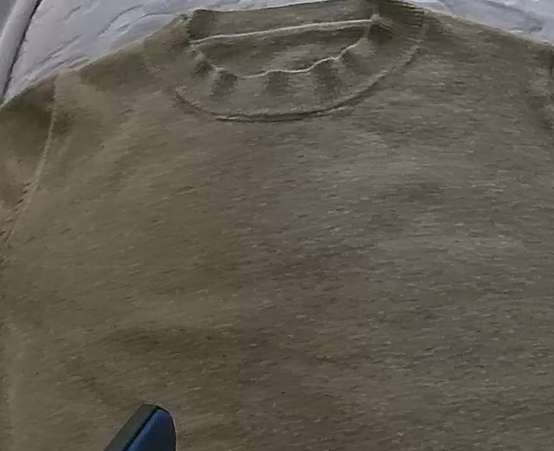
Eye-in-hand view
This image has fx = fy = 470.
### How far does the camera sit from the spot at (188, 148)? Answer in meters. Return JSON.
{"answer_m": 0.273}

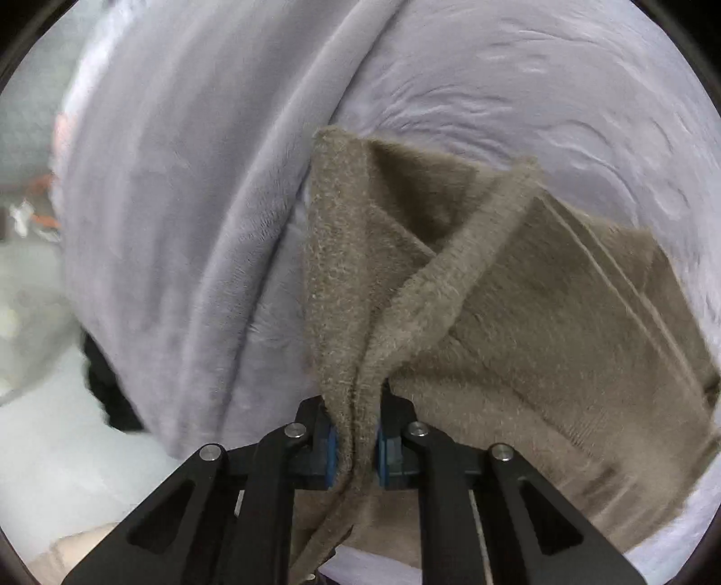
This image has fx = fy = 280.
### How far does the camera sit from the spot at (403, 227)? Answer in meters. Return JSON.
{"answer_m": 0.107}

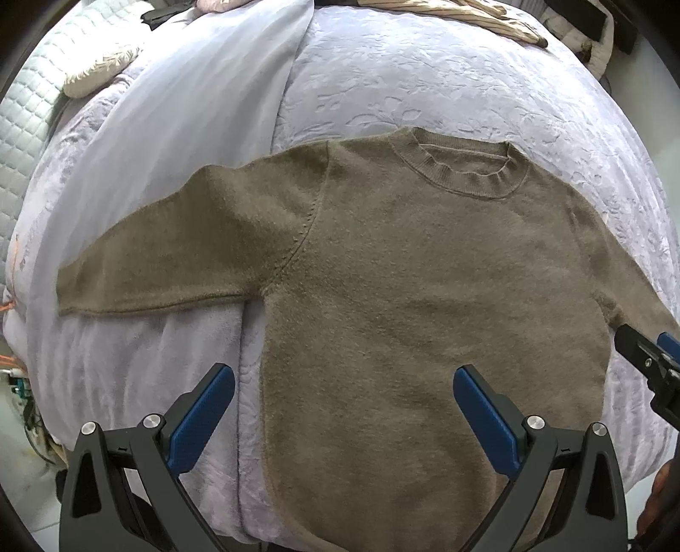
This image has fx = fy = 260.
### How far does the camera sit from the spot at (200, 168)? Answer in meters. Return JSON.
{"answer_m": 0.223}

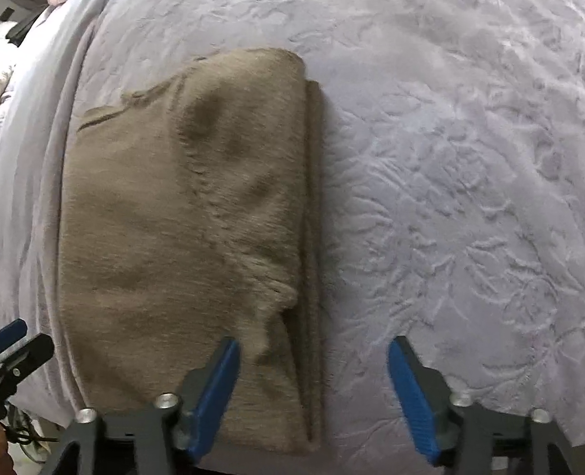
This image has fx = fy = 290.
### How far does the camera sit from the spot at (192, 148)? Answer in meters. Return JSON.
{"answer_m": 0.173}

